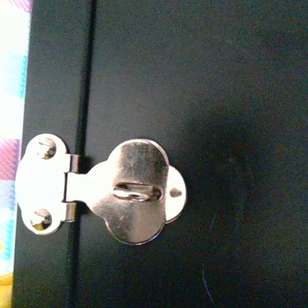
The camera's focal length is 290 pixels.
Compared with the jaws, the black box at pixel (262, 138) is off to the right.
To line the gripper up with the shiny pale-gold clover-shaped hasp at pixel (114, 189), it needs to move 17 mm left.
